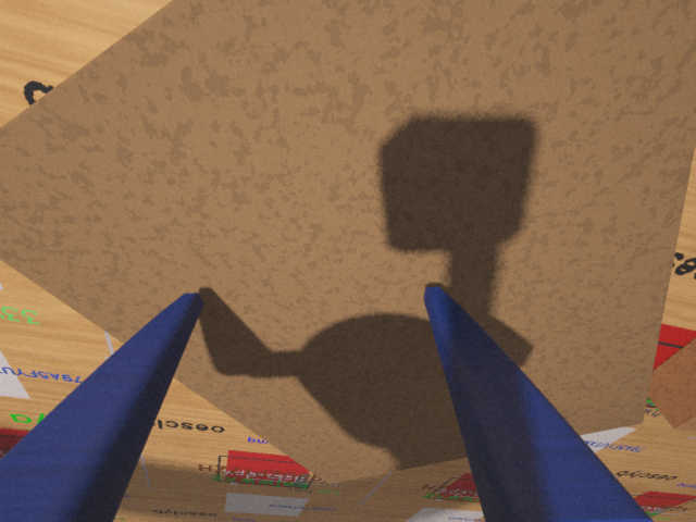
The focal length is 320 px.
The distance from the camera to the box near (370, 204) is 8.8 cm.
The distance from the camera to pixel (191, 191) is 8.5 cm.
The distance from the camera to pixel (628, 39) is 6.6 cm.
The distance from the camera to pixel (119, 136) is 7.6 cm.
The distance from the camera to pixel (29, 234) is 9.3 cm.
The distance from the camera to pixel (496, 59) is 6.7 cm.
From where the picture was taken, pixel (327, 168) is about 8.2 cm away.
